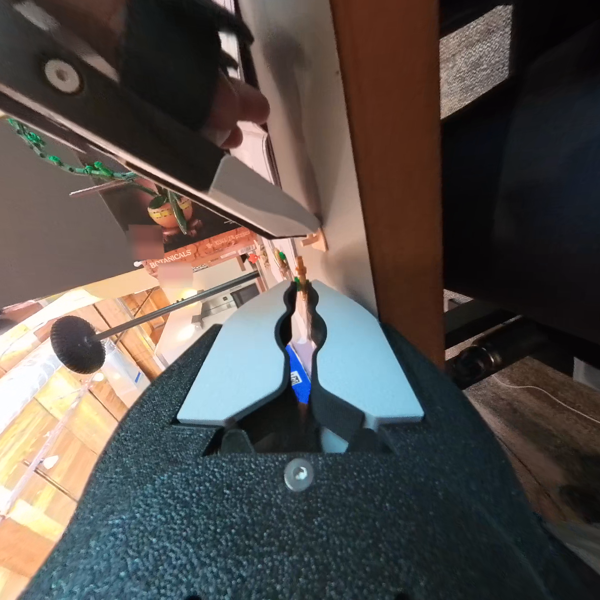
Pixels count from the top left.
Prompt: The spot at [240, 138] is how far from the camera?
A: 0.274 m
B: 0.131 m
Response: B

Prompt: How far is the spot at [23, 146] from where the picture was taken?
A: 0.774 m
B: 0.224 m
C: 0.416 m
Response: C

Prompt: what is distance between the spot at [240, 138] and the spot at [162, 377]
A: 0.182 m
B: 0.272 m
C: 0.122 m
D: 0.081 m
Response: C

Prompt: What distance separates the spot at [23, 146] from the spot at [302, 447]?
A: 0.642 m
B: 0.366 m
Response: A

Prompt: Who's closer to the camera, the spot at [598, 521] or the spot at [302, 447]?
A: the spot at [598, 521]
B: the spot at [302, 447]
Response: B

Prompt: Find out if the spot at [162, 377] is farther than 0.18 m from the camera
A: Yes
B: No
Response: B

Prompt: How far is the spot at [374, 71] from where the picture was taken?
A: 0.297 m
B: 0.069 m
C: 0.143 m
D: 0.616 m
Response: B

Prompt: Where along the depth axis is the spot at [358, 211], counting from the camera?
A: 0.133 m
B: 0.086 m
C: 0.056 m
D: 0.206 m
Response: B

